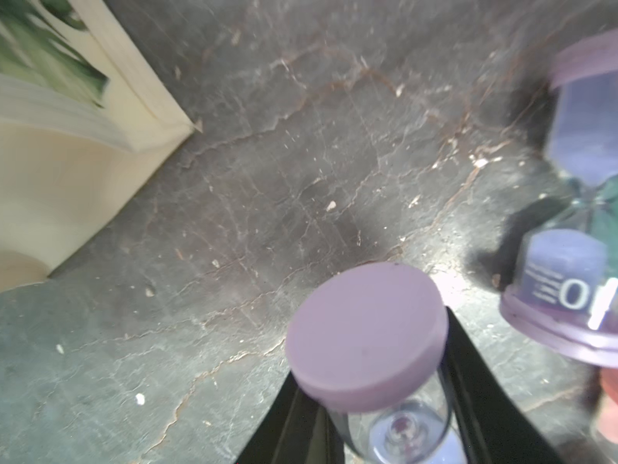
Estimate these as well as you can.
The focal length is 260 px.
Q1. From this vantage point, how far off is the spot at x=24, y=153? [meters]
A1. Approximately 0.103 m

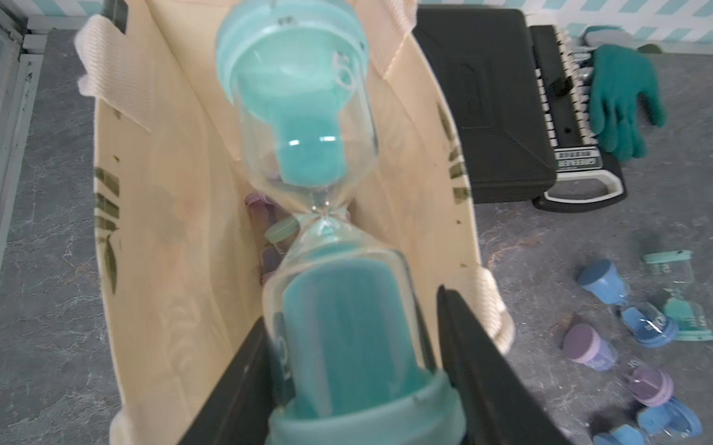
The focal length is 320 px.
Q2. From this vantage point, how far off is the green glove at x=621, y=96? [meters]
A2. Approximately 0.449 m

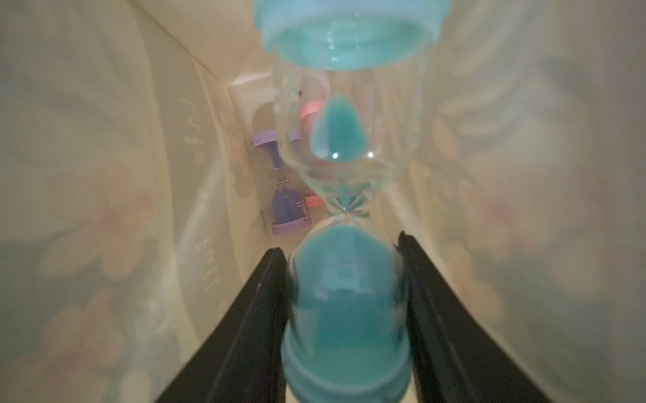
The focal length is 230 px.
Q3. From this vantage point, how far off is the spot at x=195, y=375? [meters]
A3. Approximately 0.050 m

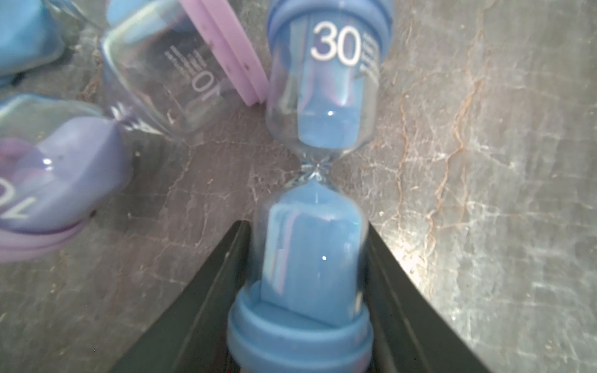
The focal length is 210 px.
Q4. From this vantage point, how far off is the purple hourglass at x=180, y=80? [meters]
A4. Approximately 0.087 m

